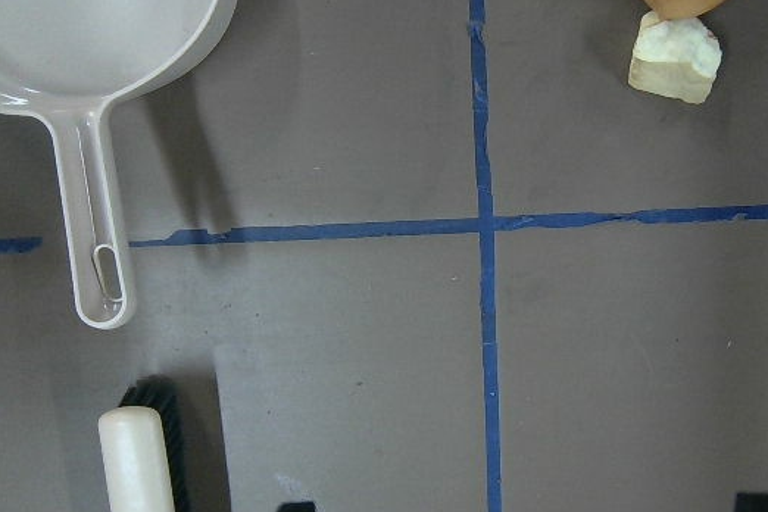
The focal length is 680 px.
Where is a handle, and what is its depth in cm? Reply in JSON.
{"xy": [99, 247], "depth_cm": 39.2}
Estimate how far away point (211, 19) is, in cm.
40.7
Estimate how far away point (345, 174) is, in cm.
46.4
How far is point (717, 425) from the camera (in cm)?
50.1
